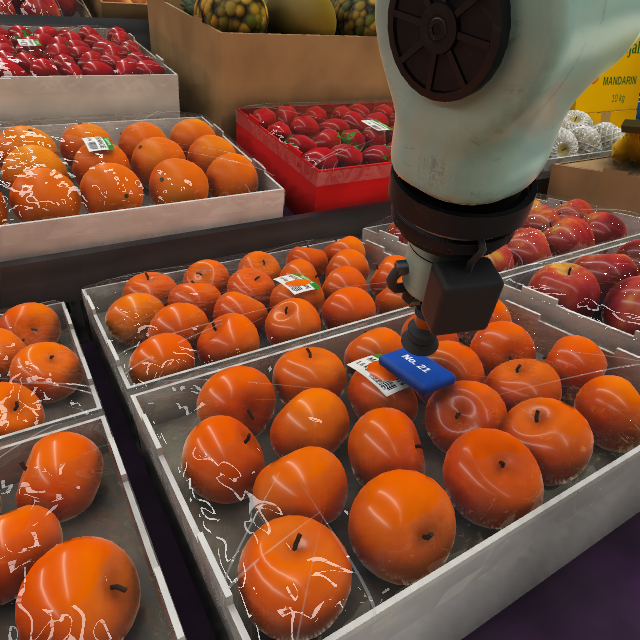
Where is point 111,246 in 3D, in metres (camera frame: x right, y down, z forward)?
(-0.243, -0.086, 0.588)

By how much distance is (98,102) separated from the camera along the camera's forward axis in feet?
2.64

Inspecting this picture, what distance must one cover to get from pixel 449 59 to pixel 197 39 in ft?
2.82

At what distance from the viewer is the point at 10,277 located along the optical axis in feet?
1.78

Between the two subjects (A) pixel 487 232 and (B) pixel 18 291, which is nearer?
(A) pixel 487 232

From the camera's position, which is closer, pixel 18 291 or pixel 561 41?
pixel 561 41

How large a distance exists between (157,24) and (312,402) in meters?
1.04

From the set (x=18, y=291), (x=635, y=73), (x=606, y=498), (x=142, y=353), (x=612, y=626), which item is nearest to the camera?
(x=612, y=626)

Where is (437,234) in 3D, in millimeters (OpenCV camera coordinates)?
(55, -40, 236)

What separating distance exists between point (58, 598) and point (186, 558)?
0.324 feet

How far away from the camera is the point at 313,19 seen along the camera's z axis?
34.25 inches

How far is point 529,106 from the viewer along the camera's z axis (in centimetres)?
17.3

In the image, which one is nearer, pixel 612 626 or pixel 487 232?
pixel 487 232

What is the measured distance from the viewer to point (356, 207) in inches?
29.33

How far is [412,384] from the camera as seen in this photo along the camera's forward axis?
345 millimetres

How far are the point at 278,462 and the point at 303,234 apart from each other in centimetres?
47.5

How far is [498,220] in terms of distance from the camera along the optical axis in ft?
0.73

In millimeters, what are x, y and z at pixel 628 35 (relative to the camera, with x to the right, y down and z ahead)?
(113, -104, 185)

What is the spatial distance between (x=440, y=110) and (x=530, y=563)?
0.25 metres

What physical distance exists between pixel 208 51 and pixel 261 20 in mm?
103

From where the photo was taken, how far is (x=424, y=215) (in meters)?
0.23

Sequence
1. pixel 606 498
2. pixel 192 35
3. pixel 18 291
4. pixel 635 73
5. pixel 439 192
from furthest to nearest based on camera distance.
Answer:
pixel 635 73 > pixel 192 35 > pixel 18 291 > pixel 606 498 > pixel 439 192

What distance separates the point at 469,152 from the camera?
0.20 m
